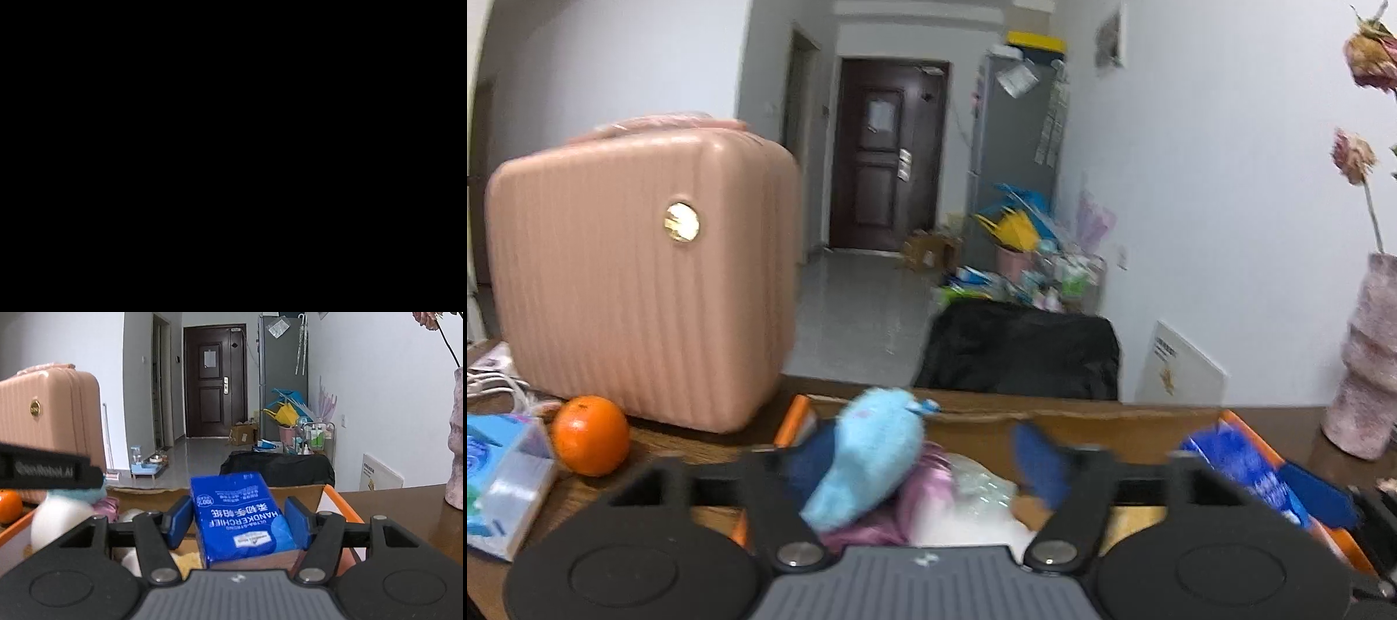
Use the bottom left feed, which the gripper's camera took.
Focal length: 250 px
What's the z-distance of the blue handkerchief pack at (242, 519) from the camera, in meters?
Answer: 0.129 meters.
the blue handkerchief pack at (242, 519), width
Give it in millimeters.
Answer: 46 millimeters.
